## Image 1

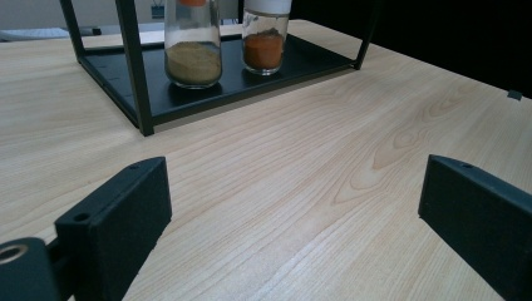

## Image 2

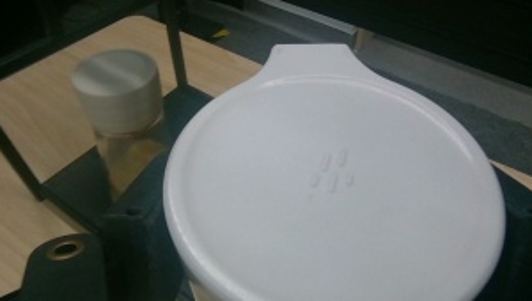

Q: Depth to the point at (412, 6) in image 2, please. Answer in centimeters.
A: 24.0
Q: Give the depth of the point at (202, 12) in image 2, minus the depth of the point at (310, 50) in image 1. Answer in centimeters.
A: 142.7
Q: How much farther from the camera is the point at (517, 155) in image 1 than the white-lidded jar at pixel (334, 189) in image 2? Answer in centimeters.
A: 29.7
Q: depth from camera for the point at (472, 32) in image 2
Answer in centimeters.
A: 22.8
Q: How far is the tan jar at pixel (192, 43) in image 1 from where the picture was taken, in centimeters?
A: 33.0
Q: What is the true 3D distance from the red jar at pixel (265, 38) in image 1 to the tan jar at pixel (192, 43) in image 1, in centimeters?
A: 11.9
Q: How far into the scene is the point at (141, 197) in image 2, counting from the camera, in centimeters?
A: 7.6
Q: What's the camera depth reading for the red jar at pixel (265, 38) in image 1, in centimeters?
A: 40.2
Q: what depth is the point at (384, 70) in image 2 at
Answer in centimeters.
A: 169.5
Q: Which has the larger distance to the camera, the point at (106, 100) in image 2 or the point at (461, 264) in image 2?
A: point at (106, 100) in image 2
